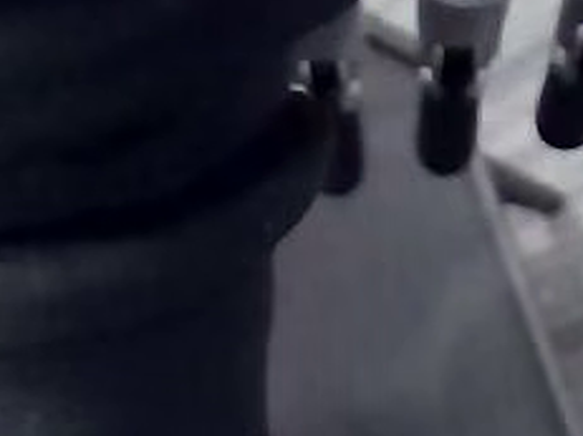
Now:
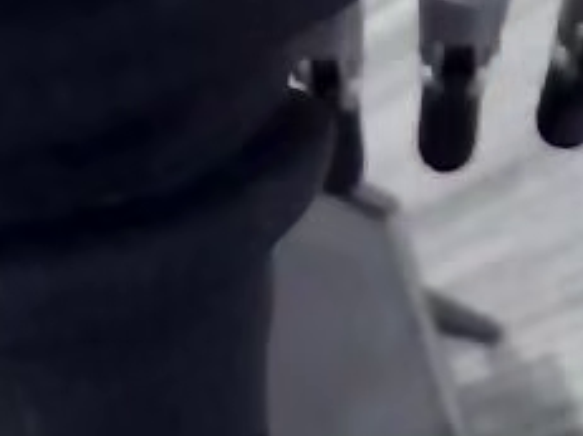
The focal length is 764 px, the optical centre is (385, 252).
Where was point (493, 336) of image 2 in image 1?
[556, 206]
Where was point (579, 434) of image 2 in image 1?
out of view
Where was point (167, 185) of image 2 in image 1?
on the gripper
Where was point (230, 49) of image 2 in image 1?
on the gripper
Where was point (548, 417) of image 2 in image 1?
out of view
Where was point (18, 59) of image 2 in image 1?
on the gripper
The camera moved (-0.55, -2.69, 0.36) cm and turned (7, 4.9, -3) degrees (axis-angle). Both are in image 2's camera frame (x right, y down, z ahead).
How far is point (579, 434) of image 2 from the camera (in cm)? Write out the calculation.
Match in image 1: out of view, so can't triangulate
Estimated depth: about 63.7 cm
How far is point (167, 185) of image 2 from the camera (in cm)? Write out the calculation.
Match in image 1: it moves with the camera, so can't triangulate
Estimated depth: about 5.3 cm
